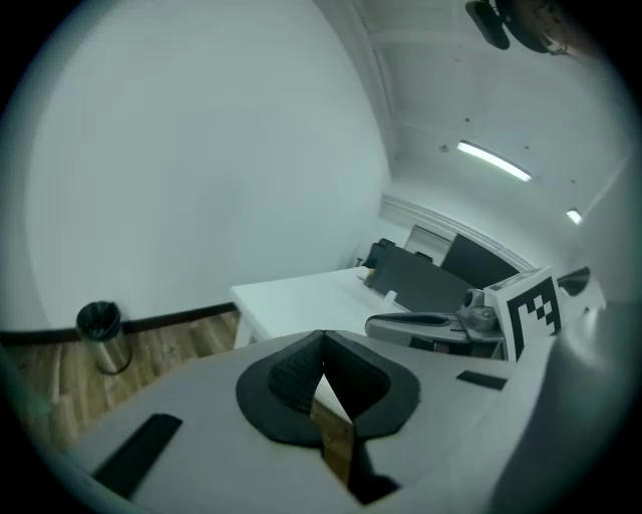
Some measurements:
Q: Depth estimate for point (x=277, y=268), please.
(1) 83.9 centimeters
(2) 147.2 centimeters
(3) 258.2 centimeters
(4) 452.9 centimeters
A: 2
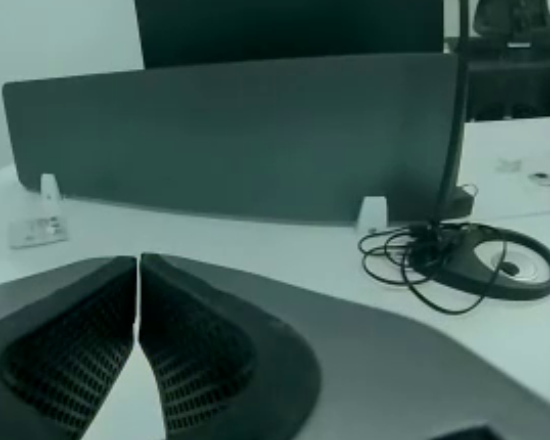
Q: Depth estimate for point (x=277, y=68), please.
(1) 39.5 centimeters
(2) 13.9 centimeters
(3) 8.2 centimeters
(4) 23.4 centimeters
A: 1
